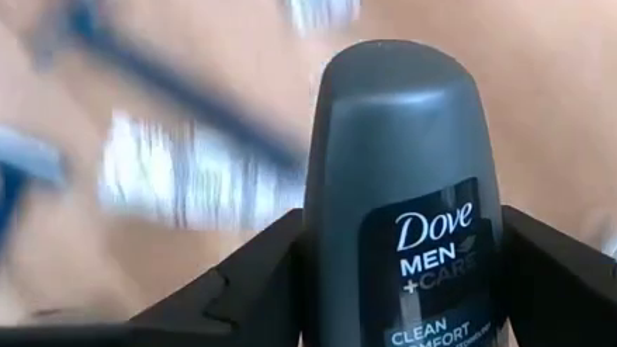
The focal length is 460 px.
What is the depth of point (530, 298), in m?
0.083
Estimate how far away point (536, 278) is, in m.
0.081
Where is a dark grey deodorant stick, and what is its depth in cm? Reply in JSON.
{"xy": [405, 335], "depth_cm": 7.6}
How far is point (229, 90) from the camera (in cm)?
18.1
